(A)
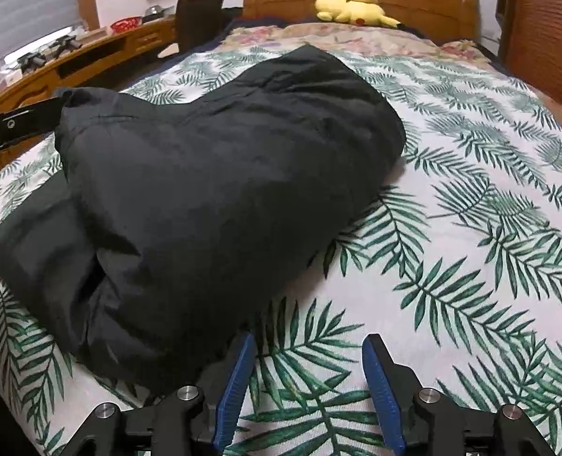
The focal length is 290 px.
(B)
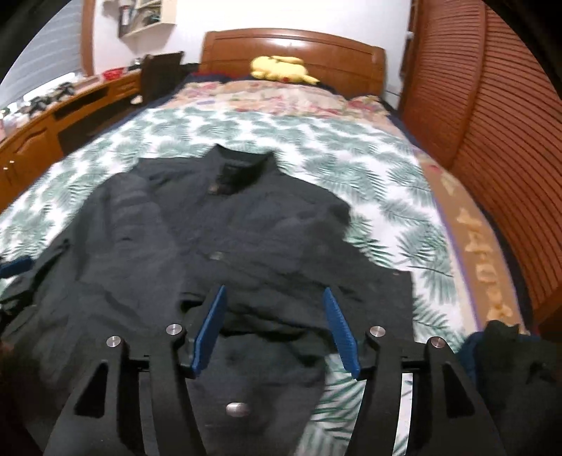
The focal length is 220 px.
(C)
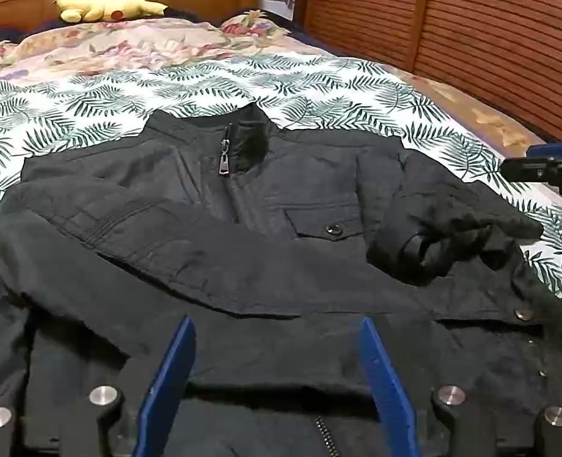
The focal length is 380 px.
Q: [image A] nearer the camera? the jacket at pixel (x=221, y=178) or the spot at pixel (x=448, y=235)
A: Measured from the camera, the closer of the jacket at pixel (x=221, y=178) and the spot at pixel (x=448, y=235) is the jacket at pixel (x=221, y=178).
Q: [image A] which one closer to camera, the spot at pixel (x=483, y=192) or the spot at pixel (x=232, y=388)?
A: Between the spot at pixel (x=232, y=388) and the spot at pixel (x=483, y=192), the nearer to the camera turns out to be the spot at pixel (x=232, y=388).
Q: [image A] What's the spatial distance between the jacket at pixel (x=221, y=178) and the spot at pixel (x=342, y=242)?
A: The straight-line distance between the jacket at pixel (x=221, y=178) and the spot at pixel (x=342, y=242) is 10.8 cm.
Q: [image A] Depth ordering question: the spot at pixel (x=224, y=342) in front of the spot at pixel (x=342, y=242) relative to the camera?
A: Yep
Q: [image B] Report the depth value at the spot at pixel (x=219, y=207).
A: The distance from the camera to the spot at pixel (x=219, y=207) is 35.0 cm.
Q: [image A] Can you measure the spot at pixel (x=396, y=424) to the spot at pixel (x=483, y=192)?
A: The segment joining the spot at pixel (x=396, y=424) and the spot at pixel (x=483, y=192) has a length of 27.9 cm.
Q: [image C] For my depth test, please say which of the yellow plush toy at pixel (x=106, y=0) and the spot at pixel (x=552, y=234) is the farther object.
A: In terms of distance to the camera, between the yellow plush toy at pixel (x=106, y=0) and the spot at pixel (x=552, y=234) the larger belongs to the yellow plush toy at pixel (x=106, y=0).
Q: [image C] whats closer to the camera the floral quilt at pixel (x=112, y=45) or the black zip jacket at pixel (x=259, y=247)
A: In the comparison between the floral quilt at pixel (x=112, y=45) and the black zip jacket at pixel (x=259, y=247), the closer to the camera is the black zip jacket.
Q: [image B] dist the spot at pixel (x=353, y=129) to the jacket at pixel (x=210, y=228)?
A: Between the spot at pixel (x=353, y=129) and the jacket at pixel (x=210, y=228), the distance is 64.5 cm.
